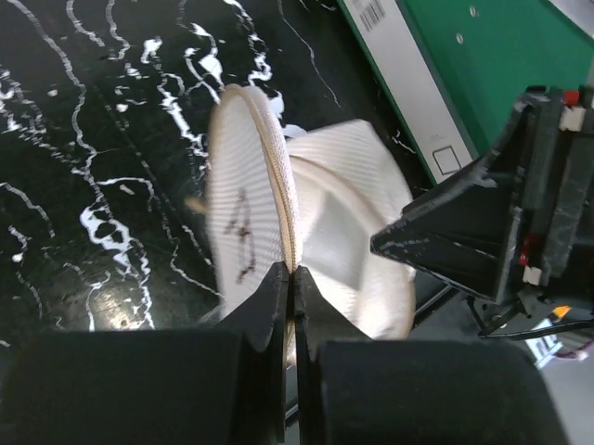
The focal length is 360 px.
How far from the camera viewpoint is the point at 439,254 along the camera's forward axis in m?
0.195

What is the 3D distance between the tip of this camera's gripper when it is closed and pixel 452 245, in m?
0.091

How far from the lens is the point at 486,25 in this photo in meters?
0.289

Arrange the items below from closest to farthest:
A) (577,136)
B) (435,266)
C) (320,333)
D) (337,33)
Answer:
(320,333)
(577,136)
(435,266)
(337,33)

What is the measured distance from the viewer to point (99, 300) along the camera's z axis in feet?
0.908

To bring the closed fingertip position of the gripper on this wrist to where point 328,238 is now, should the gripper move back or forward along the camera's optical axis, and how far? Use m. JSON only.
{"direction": "forward", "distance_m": 0.129}

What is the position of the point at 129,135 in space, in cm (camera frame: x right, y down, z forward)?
(-13.3, -7.1, 28.4)

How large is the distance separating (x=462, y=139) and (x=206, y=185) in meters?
0.210

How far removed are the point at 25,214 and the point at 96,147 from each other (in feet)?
0.231

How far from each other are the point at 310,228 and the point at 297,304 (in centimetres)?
17.9

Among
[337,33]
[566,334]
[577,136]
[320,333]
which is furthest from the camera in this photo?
[566,334]

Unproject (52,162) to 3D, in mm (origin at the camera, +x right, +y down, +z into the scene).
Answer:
(-186, -48, 270)

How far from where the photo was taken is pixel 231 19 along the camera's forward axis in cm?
30.5

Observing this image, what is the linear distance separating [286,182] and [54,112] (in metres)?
0.245

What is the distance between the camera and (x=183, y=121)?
29.4 centimetres

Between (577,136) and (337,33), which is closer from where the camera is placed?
(577,136)

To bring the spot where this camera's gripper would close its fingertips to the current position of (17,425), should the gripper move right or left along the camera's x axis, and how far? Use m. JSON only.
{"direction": "left", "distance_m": 0.021}

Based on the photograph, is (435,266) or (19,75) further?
(19,75)

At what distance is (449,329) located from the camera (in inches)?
13.99

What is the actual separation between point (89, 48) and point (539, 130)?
307 millimetres

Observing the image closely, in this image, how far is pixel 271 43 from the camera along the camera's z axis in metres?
0.313

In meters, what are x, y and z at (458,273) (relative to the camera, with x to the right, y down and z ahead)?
(0.085, 0.026, 0.192)

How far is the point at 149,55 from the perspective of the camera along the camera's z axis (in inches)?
11.35

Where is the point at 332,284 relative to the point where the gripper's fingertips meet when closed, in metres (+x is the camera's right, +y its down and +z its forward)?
(0.028, 0.025, 0.127)

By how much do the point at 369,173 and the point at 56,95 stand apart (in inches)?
9.91

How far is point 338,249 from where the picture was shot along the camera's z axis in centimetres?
27.8

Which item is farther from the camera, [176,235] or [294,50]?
[294,50]
